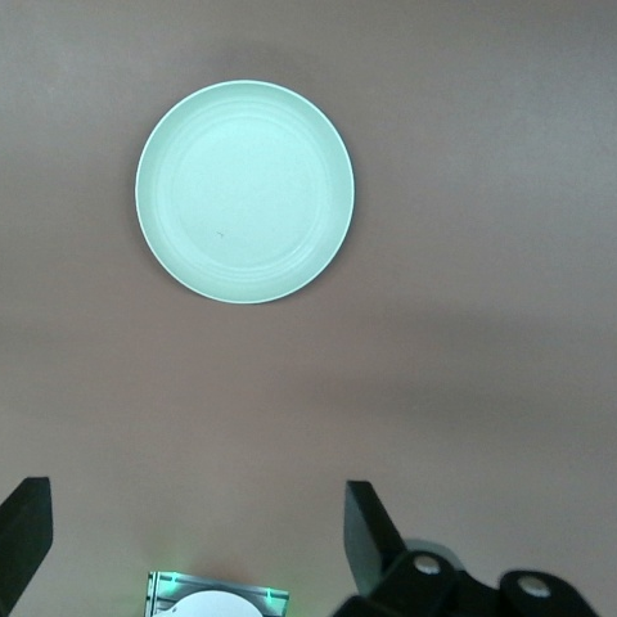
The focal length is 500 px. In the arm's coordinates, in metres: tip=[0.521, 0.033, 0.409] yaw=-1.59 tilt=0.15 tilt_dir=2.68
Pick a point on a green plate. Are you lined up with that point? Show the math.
Green plate: at (246, 193)
Where the gripper would land: (245, 274)
Offset right in the picture ≈ 0.000 m
Offset up in the picture ≈ 0.087 m
Picture right, in the arm's axes = (cos(yaw), sin(yaw)) = (cos(-1.59), sin(-1.59)) = (-0.019, -1.000)
Picture up, in the arm's axes = (-sin(yaw), cos(yaw)) = (1.000, -0.019)
Move = offset right · picture right + offset up · picture up = 0.000 · (-0.019, -1.000) + 0.087 · (1.000, -0.019) = (0.087, -0.002) m
New position = tip + move = (0.521, 0.033) + (0.087, -0.002) = (0.608, 0.031) m
Length of the move = √(0.087² + (-0.002)²) = 0.087 m
Lined up (within 0.02 m)? 0.087 ≥ 0.02, so no
